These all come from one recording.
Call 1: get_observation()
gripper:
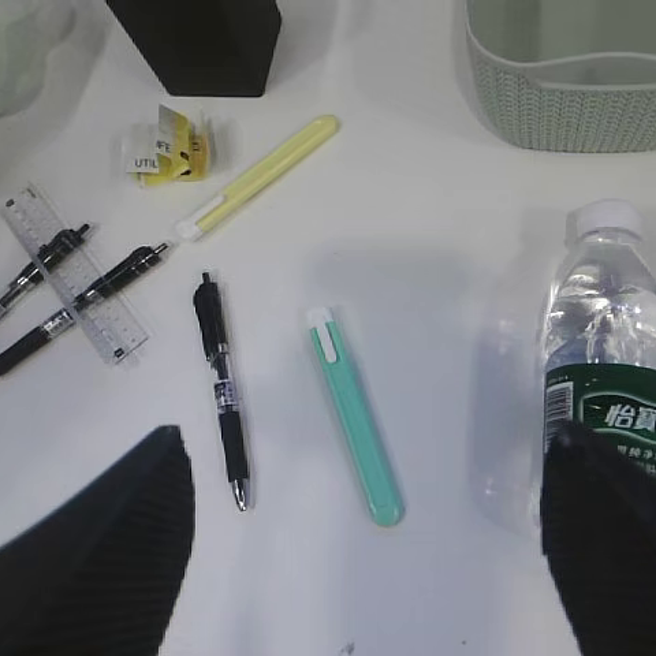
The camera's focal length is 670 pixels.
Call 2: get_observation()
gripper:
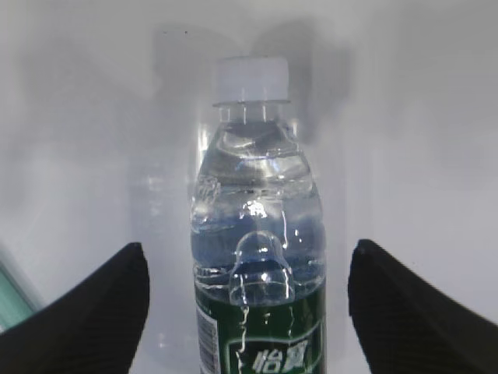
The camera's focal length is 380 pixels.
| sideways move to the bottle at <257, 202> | 0.005 meters right |
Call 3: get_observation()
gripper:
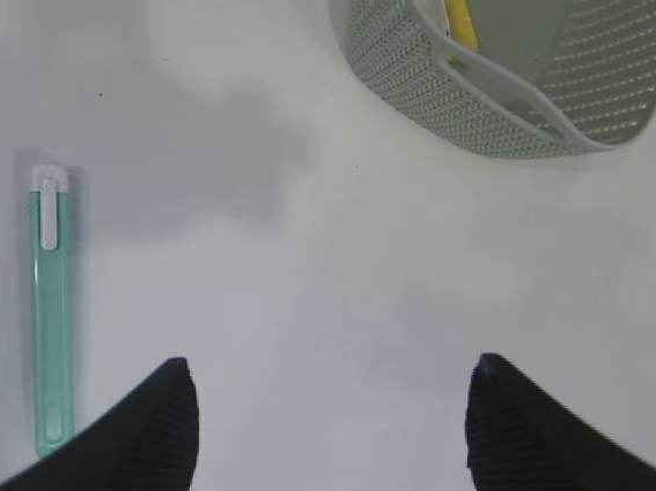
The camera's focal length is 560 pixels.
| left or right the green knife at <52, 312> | left |
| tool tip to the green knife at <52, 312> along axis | 0.114 meters |
